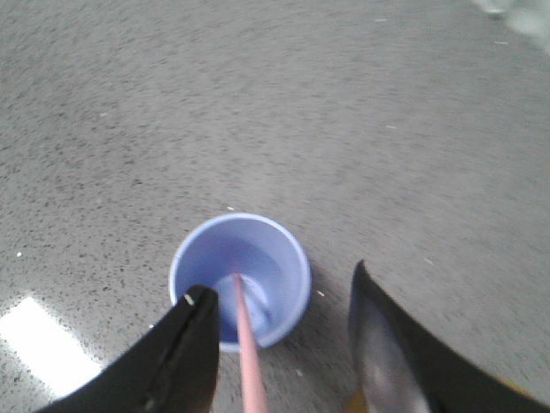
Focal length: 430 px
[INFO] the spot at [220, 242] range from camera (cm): 28.0
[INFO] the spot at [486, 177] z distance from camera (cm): 41.4
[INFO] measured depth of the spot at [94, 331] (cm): 32.7
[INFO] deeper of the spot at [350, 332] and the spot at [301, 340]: spot at [301, 340]
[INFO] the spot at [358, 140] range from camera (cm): 41.3
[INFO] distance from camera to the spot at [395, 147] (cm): 41.5
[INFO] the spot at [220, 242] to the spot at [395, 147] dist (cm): 21.6
